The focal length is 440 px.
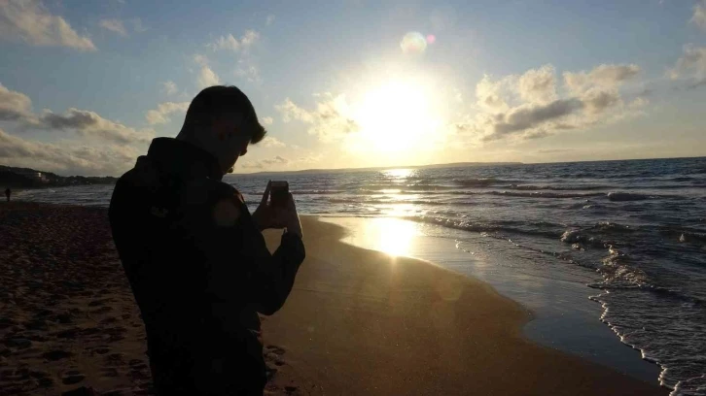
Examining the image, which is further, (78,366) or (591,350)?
(591,350)

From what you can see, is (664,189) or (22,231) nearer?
(22,231)

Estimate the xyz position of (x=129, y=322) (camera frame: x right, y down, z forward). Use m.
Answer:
(-2.75, 1.54, 5.47)

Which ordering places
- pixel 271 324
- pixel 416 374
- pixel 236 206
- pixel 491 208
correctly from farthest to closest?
pixel 491 208 → pixel 271 324 → pixel 416 374 → pixel 236 206

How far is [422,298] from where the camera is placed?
724 centimetres

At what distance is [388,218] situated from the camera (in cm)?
1997

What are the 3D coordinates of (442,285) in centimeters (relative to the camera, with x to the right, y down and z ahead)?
(165, 161, 812)

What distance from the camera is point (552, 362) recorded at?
4895 millimetres

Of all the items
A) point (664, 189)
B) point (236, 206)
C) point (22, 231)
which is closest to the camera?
point (236, 206)

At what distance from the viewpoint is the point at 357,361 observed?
4.77 meters

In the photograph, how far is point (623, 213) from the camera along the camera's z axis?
18594mm

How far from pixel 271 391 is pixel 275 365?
1.99 feet

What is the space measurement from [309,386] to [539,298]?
4.68 m

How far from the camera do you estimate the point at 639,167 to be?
65875mm

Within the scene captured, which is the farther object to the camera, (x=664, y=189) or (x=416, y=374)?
(x=664, y=189)

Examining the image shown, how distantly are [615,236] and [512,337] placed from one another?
9.28 m

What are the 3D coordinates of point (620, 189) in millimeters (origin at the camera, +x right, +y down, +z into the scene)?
(18683, -576, 30938)

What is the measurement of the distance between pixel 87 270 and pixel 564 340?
8.33 meters

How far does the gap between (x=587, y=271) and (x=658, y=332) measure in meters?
3.62

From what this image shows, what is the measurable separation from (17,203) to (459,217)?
103ft

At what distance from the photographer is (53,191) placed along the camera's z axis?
6900 cm

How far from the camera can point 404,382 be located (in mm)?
4328

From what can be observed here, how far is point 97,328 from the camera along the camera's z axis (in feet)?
17.0
